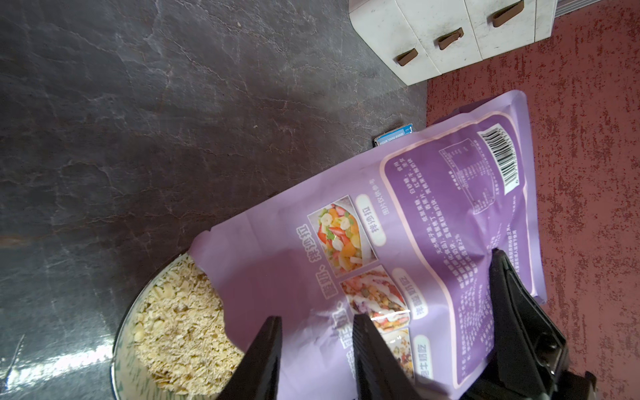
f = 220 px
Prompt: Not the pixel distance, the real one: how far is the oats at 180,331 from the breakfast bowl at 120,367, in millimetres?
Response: 34 mm

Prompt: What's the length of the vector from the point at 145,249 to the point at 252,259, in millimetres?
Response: 105 mm

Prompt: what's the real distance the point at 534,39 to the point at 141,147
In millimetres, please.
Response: 617 mm

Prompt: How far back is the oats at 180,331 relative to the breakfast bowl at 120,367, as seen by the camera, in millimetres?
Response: 32 mm

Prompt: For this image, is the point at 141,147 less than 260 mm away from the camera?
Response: Yes

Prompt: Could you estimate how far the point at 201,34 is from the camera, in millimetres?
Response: 204 mm

